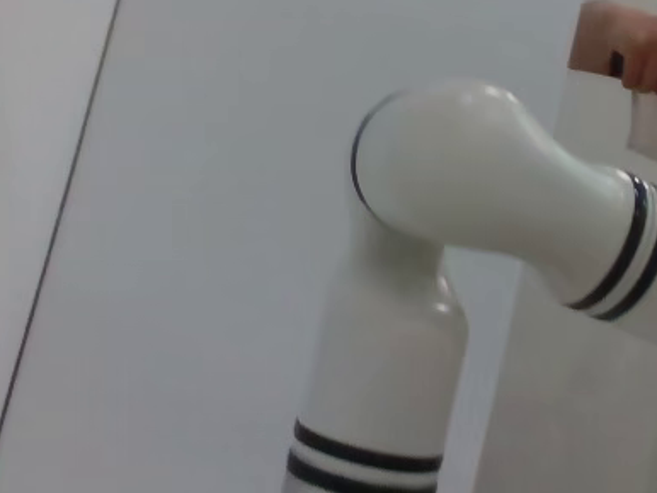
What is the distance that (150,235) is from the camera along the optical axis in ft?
2.876

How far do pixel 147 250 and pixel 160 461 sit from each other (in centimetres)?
17.3

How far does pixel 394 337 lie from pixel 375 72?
16.25 inches

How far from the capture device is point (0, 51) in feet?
2.475

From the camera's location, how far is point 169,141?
34.78 inches

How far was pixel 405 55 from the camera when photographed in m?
0.873

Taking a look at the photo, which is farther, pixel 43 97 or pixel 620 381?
pixel 620 381

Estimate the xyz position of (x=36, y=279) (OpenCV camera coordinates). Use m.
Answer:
(-0.239, 0.027, 0.869)

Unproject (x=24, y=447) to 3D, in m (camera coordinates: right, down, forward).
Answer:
(-0.247, 0.164, 0.867)

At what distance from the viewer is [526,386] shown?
159.2cm

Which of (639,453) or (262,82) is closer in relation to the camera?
(262,82)

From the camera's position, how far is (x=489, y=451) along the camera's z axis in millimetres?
1593

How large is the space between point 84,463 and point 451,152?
0.536 metres

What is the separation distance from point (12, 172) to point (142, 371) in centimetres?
19.2

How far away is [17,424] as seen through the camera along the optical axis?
87.0 cm

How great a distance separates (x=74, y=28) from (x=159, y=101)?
0.299 ft

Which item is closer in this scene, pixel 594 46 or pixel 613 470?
pixel 594 46

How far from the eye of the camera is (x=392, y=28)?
876mm

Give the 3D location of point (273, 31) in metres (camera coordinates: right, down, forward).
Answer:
(-0.047, -0.184, 0.885)

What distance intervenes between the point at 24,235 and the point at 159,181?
116 millimetres

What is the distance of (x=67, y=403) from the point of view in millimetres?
868
